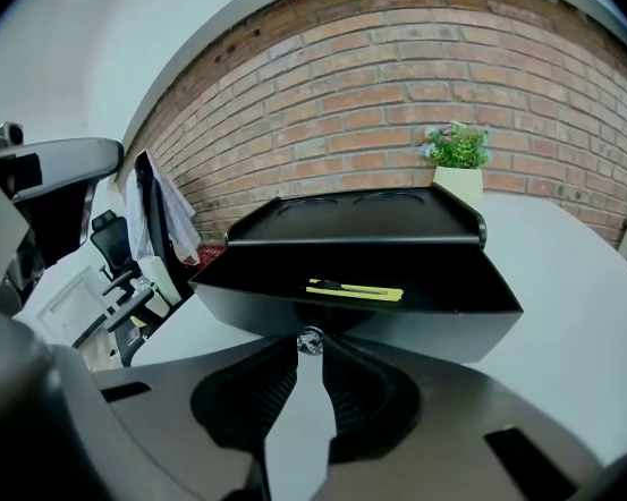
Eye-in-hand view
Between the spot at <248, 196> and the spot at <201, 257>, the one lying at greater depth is the spot at <201, 257>.
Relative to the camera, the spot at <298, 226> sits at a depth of 0.182 m.
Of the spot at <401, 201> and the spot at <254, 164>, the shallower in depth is the spot at <401, 201>.
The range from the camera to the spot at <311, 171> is 0.556 m.
